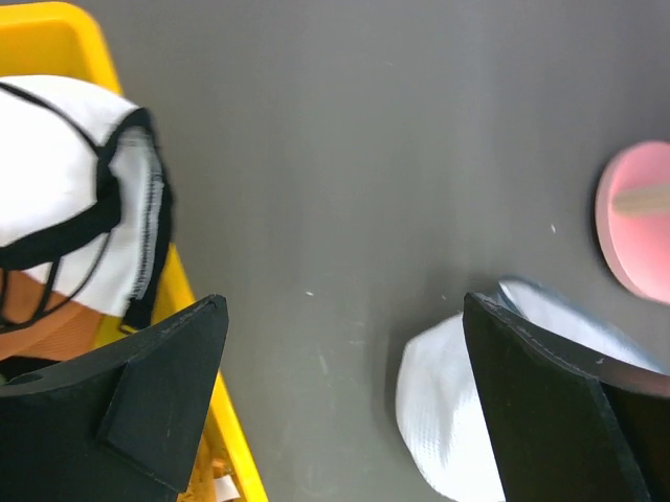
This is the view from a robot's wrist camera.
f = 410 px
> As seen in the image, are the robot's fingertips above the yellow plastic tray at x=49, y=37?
No.
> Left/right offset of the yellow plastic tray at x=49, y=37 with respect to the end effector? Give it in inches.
6.9in to the left or so.
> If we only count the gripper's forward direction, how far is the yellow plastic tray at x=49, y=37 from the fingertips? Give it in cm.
Around 17.0cm forward.
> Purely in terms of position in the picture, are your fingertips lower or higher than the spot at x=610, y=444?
The fingertips are higher in the picture.
